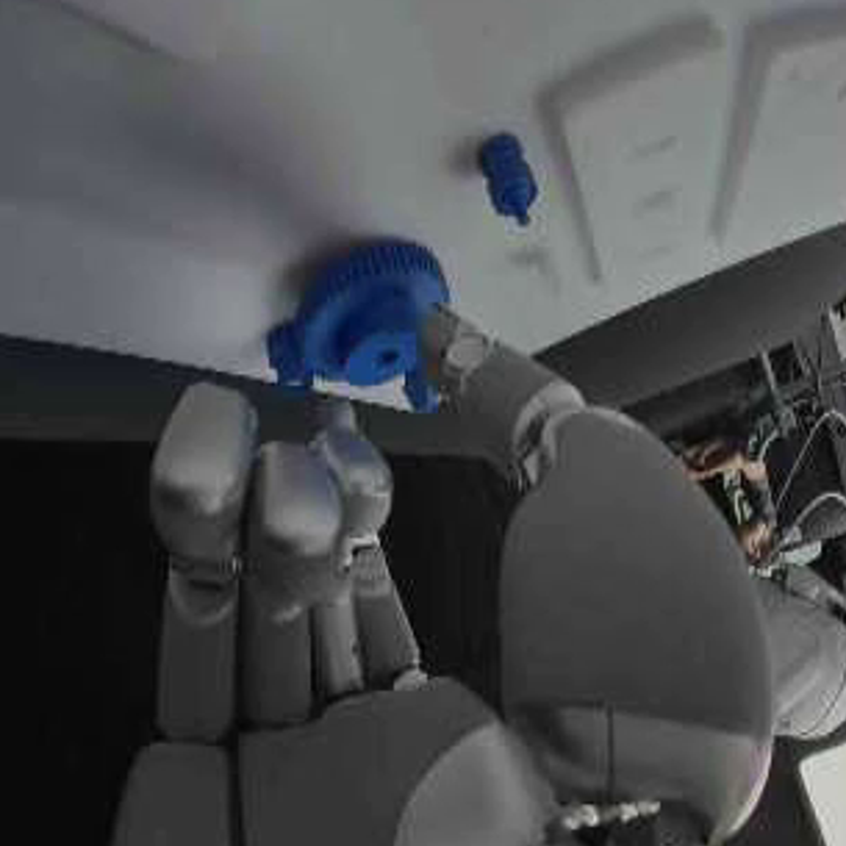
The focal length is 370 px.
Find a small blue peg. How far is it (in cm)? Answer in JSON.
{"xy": [506, 173], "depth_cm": 8.7}
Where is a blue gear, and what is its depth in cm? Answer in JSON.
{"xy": [359, 317], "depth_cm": 12.4}
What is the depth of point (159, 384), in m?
0.163
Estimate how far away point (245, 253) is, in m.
0.104
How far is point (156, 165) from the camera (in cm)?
6.5
